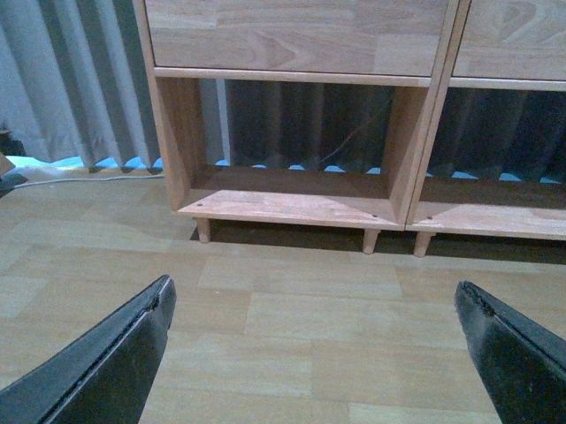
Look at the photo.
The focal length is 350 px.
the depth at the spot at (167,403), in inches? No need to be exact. I'd estimate 24 in.
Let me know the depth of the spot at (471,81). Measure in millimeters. It's roughly 670 mm from the lens.
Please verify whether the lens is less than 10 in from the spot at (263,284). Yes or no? no
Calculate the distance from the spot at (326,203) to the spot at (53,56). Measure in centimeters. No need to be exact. Roughly 90 cm.
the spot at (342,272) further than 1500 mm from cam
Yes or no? no
